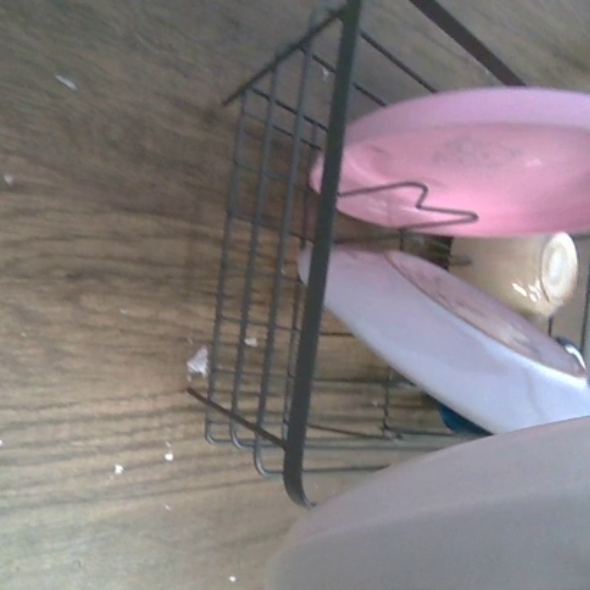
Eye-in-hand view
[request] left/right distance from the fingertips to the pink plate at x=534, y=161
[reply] 177mm right
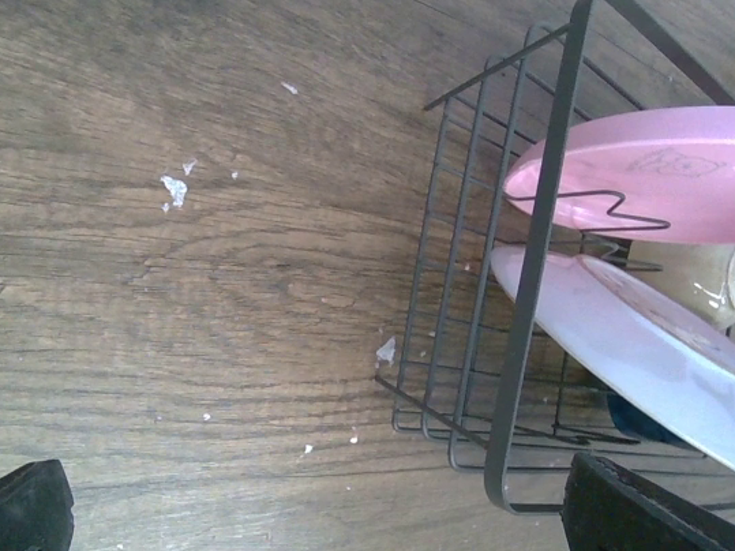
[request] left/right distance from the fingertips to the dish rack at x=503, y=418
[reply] 82mm right
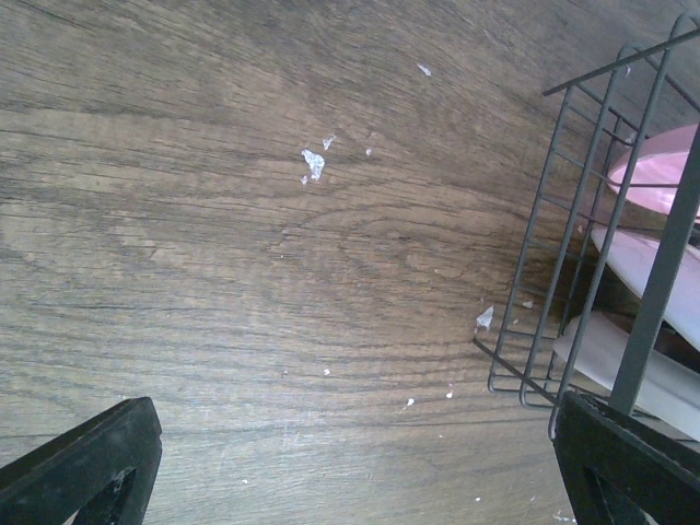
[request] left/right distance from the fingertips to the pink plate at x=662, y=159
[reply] 183mm right
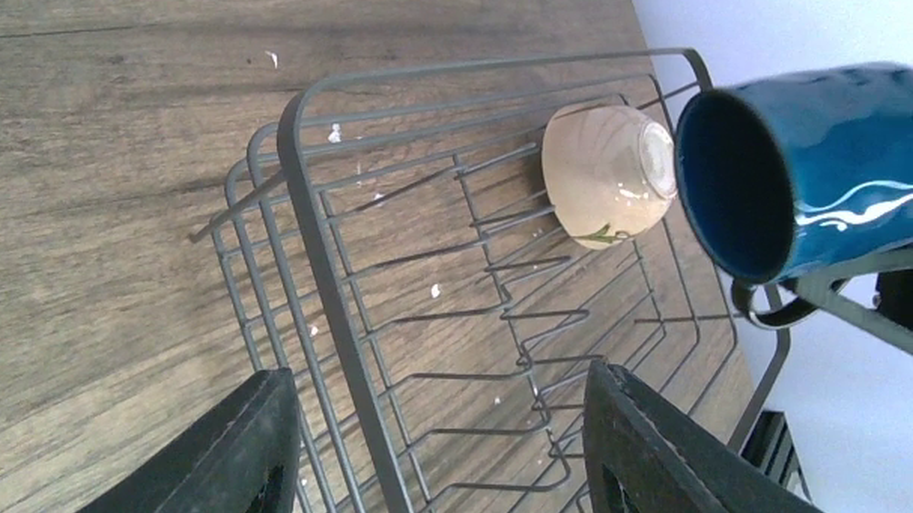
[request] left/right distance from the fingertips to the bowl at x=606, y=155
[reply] 117mm right
